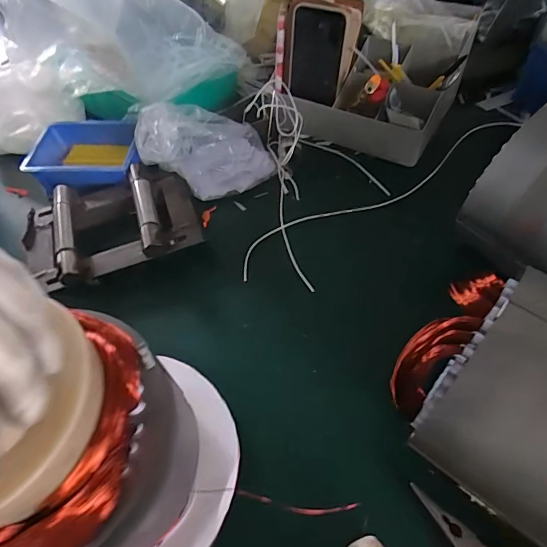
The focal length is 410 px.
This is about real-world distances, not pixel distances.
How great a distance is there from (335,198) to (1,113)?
481 millimetres

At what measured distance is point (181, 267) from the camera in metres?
0.483

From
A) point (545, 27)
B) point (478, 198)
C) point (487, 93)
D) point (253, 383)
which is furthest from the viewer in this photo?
point (487, 93)

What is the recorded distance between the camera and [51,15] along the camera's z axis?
536 mm

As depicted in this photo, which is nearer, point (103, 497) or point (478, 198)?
point (103, 497)

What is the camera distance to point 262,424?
0.390 m

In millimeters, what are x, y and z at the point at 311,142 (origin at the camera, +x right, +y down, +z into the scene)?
(53, -182, 568)

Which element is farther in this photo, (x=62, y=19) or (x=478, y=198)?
(x=62, y=19)

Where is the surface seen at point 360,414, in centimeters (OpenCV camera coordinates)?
(8.1, 13.1, 38.0)

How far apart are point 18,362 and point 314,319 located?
0.315 metres

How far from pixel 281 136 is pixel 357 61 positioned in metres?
0.130

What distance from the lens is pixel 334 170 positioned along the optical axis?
532 millimetres

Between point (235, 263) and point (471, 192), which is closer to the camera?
point (471, 192)

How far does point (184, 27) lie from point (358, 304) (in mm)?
403

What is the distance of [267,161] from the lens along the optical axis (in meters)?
0.536

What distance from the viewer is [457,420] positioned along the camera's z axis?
257 millimetres

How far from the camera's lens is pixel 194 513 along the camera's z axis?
12.49 inches

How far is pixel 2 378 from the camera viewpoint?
5.74 inches

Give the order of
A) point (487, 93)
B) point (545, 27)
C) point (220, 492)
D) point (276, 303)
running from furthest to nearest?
point (487, 93)
point (545, 27)
point (276, 303)
point (220, 492)

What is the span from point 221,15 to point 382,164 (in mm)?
333

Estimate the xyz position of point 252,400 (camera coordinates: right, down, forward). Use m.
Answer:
(-0.021, 0.123, 0.397)

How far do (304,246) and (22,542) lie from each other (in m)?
0.368

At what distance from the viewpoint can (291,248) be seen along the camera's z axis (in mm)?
484
